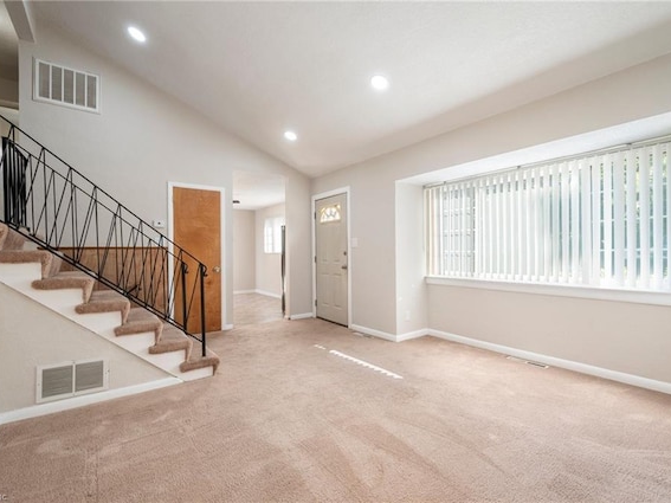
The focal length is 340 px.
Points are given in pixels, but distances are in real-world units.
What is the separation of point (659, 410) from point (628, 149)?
7.05 ft

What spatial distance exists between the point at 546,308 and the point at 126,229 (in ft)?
16.7

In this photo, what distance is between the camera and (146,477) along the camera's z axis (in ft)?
6.05

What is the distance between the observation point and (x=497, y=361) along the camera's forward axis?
3589 mm

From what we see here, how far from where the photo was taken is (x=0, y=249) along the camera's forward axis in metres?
2.51

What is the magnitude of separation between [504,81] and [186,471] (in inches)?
144

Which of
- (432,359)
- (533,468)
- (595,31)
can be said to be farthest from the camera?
(432,359)

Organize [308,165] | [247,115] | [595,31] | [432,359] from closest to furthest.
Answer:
[595,31]
[432,359]
[247,115]
[308,165]

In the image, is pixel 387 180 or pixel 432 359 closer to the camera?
pixel 432 359

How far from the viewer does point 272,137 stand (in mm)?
4965

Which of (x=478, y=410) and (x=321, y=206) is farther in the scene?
(x=321, y=206)

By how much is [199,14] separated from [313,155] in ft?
7.80

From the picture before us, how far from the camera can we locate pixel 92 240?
4.21 m

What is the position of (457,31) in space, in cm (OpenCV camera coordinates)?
(92, -166, 251)

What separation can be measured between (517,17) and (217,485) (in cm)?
342

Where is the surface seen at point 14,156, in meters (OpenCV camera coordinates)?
(-3.14, -0.93, 3.40)

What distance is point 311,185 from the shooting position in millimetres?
6091

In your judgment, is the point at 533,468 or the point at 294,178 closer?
the point at 533,468

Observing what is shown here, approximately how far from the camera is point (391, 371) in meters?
3.37

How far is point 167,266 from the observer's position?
4.68m

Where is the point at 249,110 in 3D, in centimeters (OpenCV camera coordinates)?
(-112, -183, 441)

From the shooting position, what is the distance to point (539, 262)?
11.8ft

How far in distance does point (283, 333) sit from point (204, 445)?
281 centimetres
